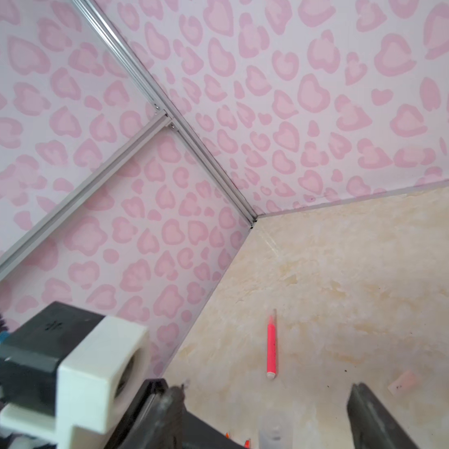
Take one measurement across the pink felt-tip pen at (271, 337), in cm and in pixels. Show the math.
Physical size ≈ 12.2 cm
Endpoints: (271, 379), (272, 314)
Size in pixels = √((272 − 271)² + (379 − 314)²) = 65 px
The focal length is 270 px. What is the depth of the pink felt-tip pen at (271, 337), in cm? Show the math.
Depth = focal length × physical size / size in pixels = 270 × 12.2 / 65 = 50.7 cm
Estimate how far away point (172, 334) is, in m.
0.78
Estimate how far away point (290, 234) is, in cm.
73.4
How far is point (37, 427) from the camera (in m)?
0.11
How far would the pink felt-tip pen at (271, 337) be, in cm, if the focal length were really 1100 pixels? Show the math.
Depth = focal length × physical size / size in pixels = 1100 × 12.2 / 65 = 206.5 cm
